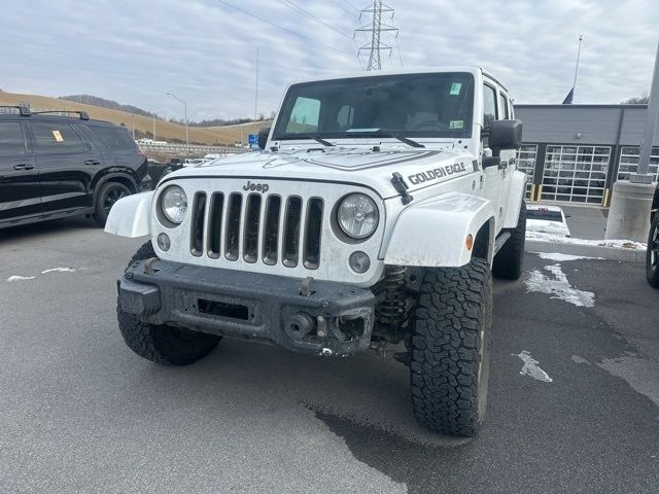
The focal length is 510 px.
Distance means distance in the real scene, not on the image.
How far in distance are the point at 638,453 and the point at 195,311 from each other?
7.75ft

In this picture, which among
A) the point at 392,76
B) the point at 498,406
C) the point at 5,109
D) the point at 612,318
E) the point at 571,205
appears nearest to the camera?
the point at 498,406

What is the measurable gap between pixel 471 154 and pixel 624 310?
2.63 metres

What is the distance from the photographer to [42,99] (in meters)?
79.1

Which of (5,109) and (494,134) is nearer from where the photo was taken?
(494,134)

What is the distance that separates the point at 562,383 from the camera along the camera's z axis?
3.38 metres

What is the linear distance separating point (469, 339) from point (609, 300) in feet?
12.0

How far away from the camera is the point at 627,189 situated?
843 cm

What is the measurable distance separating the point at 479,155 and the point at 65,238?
6.51 meters

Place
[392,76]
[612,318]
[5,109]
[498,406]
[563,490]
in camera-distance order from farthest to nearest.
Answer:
[5,109] → [612,318] → [392,76] → [498,406] → [563,490]

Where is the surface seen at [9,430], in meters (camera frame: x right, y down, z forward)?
(-1.69, 0.97, 2.72)

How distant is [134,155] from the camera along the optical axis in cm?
890

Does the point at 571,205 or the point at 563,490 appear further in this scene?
the point at 571,205

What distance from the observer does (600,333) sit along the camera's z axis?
4320 mm

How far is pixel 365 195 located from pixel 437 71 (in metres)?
1.93

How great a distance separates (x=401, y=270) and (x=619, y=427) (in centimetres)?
154

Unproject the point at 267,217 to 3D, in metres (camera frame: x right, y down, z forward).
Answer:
(-0.32, -0.15, 2.60)

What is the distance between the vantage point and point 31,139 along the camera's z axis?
720 cm

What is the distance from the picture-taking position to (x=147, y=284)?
2680 mm

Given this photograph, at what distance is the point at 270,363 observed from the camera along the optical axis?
359 centimetres

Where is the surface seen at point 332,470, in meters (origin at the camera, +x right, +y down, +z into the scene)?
(0.01, 1.07, 2.46)

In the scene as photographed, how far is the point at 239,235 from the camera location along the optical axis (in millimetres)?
2666

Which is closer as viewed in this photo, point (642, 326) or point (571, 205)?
point (642, 326)
